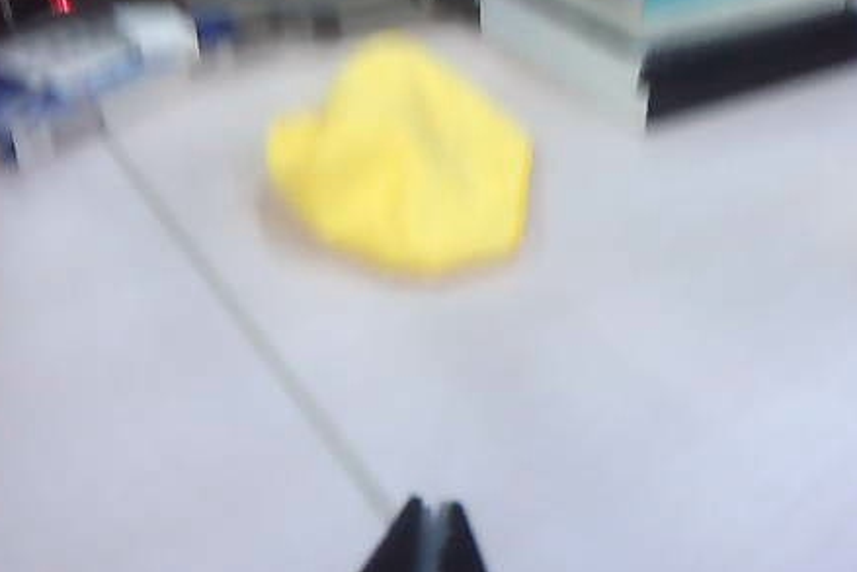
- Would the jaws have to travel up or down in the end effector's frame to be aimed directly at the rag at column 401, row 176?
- down
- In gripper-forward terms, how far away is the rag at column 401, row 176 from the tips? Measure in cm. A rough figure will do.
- approximately 36 centimetres
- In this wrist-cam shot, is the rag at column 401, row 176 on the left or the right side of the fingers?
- left
